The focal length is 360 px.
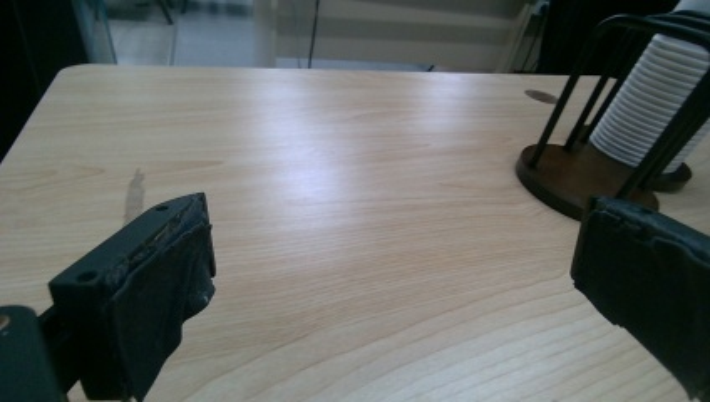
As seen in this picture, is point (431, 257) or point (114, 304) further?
point (431, 257)

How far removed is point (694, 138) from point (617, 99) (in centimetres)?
6.5

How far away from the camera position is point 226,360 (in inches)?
5.73

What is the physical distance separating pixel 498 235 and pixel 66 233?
0.247 meters

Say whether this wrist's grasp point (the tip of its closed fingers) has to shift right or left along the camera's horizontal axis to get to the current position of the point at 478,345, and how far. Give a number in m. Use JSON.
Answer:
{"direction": "right", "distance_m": 0.047}

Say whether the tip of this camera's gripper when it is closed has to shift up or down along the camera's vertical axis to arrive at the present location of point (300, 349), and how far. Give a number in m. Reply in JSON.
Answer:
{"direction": "down", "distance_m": 0.057}

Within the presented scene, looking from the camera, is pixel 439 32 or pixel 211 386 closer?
pixel 211 386

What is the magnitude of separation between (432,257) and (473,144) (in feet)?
0.548

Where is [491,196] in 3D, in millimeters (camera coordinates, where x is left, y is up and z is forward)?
(-104, 2, 272)

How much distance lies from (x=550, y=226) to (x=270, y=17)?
1425 mm

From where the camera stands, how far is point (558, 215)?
0.873ft

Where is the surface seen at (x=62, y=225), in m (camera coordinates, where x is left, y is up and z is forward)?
(0.152, -0.013, 0.188)

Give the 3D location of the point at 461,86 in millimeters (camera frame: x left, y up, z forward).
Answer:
(-142, 149, 475)

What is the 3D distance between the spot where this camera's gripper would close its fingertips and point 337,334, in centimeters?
7.6

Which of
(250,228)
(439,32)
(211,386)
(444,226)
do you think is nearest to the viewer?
(211,386)

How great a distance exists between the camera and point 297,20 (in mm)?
1382

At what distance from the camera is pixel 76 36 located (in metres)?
1.061

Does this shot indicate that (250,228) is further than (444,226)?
No

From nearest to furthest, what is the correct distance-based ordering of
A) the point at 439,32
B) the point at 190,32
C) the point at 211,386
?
the point at 211,386
the point at 439,32
the point at 190,32

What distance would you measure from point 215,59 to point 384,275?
2.420 meters

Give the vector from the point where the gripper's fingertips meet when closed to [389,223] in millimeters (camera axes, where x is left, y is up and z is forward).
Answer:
(-12, -8, 117)

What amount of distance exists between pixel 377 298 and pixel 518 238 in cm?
11.3

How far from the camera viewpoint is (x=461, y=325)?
176 mm

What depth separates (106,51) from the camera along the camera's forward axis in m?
1.464

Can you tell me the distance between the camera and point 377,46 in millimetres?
1560

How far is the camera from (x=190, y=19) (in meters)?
2.884

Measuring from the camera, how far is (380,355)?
0.157m
